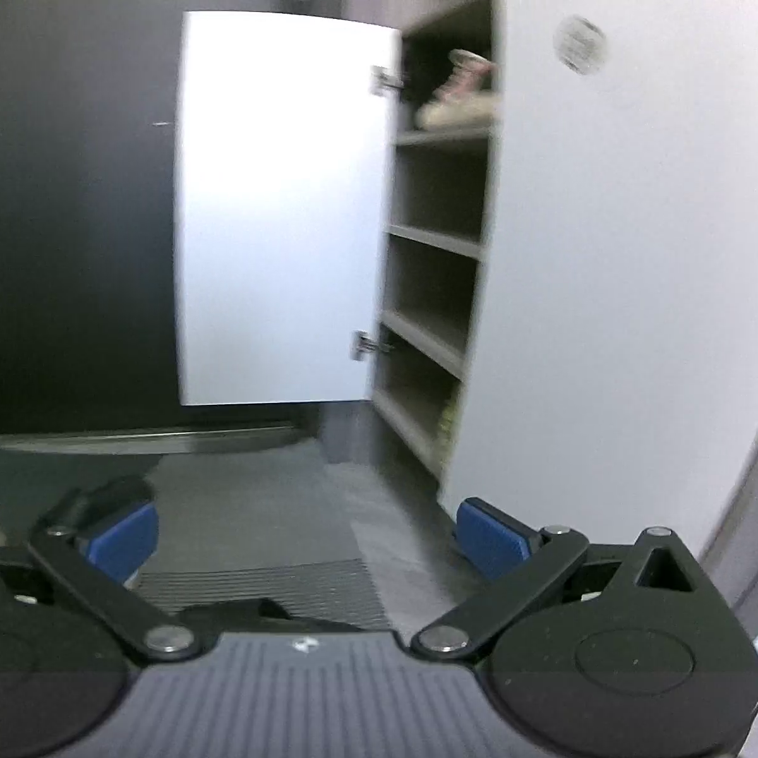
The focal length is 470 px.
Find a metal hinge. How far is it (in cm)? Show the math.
Pixel: (361, 343)
Edge pixels: (353, 344), (391, 350)
Size in pixels = sqrt((391 - 353)^2 + (350 - 344)^2) = 38 px
Actual size: about 7.6 cm
Depth = focal length * actual size / size in pixels = 470 * 7.6 / 38 = 94.0 cm
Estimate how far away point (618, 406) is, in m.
0.328
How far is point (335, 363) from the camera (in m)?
0.898
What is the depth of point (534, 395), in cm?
43.3
